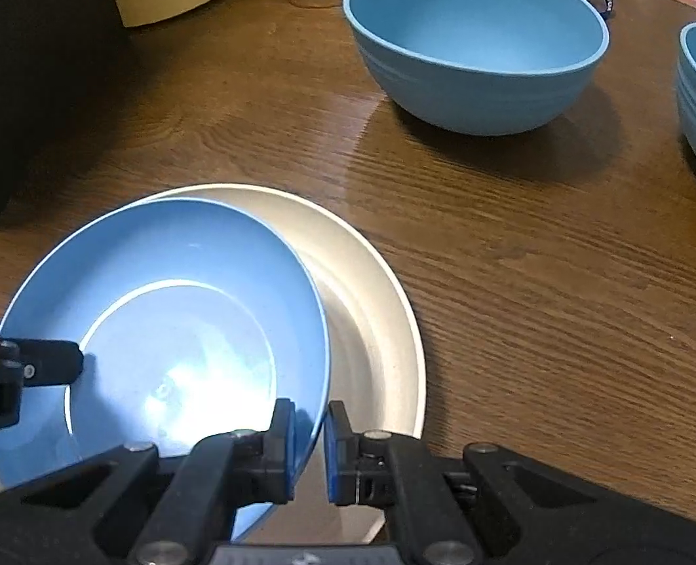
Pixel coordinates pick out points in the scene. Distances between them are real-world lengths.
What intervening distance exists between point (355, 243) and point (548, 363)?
4.03 inches

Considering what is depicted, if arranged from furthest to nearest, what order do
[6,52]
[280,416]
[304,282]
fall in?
[6,52] → [304,282] → [280,416]

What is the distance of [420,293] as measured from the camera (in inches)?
8.97

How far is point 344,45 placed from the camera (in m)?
0.345

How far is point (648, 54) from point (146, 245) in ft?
1.384

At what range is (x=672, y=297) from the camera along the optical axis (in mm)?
215

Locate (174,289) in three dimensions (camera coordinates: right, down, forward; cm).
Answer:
(-7.0, 0.2, 18.8)

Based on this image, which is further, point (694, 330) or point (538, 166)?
point (538, 166)

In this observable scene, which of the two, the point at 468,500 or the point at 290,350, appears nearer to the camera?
the point at 468,500

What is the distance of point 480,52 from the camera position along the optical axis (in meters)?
0.299

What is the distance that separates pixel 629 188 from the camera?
0.254 meters

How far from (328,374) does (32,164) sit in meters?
0.318

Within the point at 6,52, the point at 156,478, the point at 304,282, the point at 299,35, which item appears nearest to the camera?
the point at 156,478

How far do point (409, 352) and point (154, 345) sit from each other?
0.099 metres

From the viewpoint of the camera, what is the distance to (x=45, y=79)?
1.019 feet

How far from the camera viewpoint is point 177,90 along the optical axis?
0.335m

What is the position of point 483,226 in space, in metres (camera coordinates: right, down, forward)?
(0.071, -0.029, 0.246)

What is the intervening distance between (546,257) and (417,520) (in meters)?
0.198

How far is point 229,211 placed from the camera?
0.175 meters

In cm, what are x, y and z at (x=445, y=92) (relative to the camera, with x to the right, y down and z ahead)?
(4.8, -9.2, 22.2)

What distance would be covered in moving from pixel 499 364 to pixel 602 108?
0.700 ft

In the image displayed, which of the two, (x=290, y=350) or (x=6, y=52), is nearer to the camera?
(x=290, y=350)

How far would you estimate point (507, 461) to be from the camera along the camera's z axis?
83 millimetres
